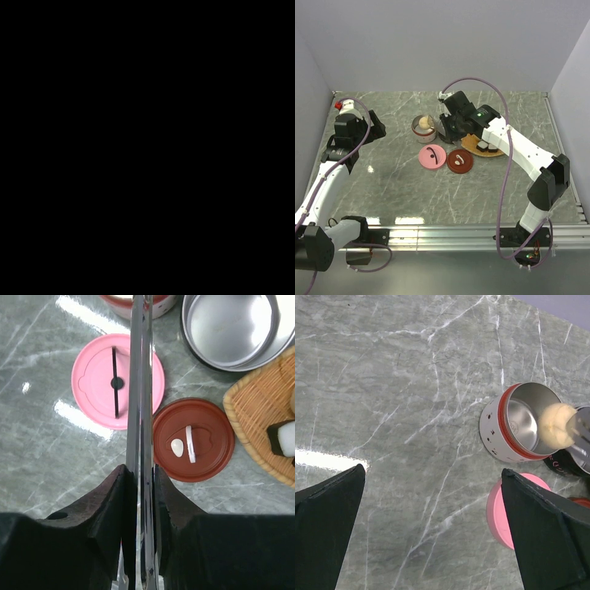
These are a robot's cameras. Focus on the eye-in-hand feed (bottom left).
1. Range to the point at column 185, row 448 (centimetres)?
32.3 centimetres
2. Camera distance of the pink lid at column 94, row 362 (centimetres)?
30.9 centimetres
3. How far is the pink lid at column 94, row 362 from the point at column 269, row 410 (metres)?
0.232 metres
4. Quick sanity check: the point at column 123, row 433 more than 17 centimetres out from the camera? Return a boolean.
true
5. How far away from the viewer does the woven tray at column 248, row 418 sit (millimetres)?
301 millimetres
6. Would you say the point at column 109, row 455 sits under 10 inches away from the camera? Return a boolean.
false
